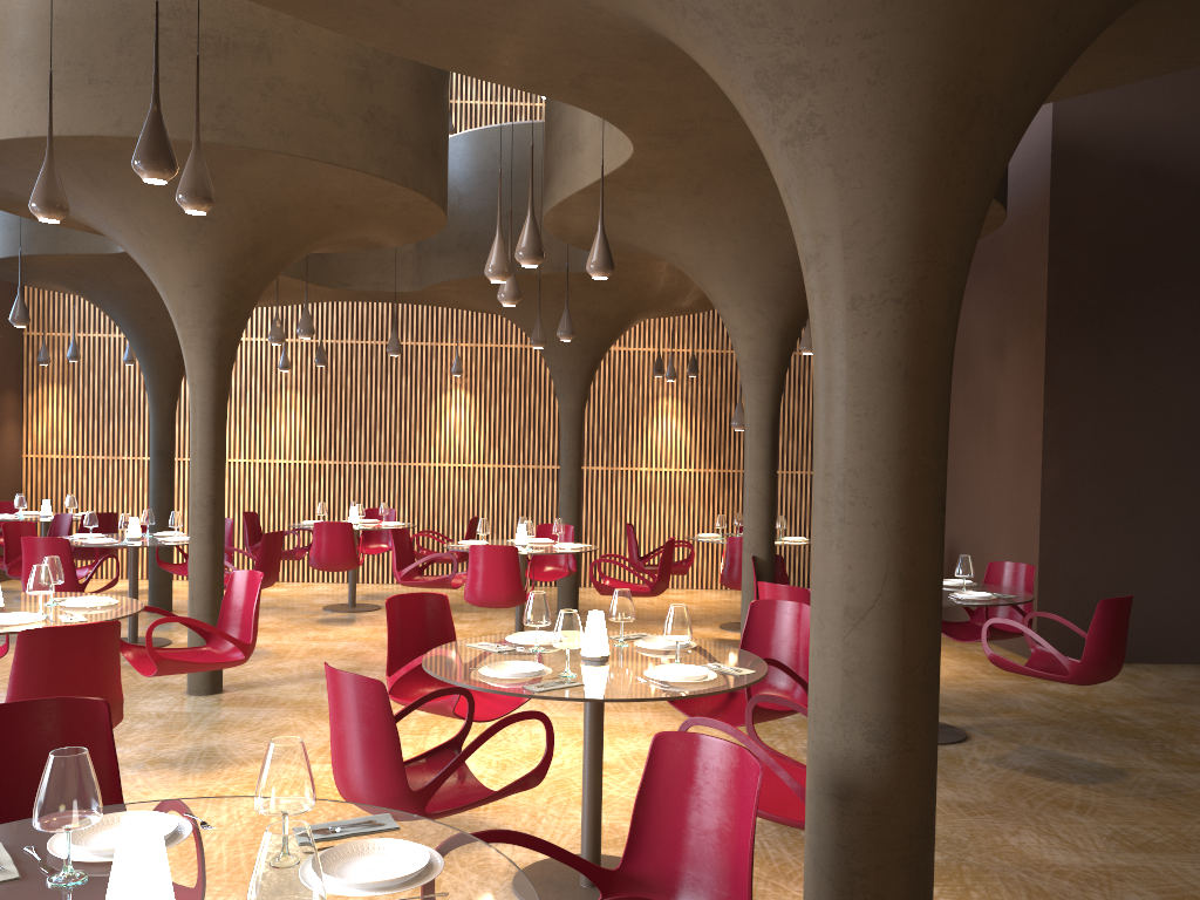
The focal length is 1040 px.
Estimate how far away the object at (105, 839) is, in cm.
260.4
